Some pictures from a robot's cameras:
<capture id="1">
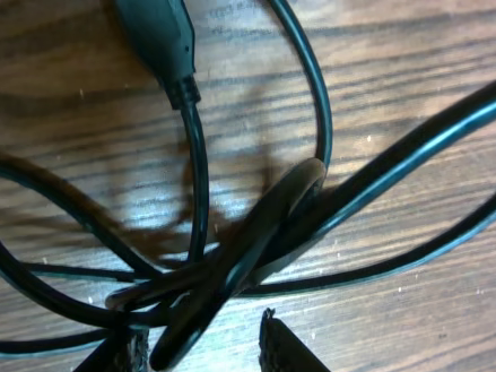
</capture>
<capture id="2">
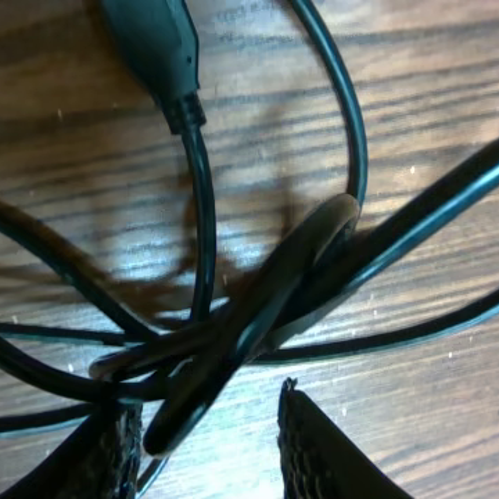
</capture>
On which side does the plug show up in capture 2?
left
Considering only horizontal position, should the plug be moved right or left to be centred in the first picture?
right
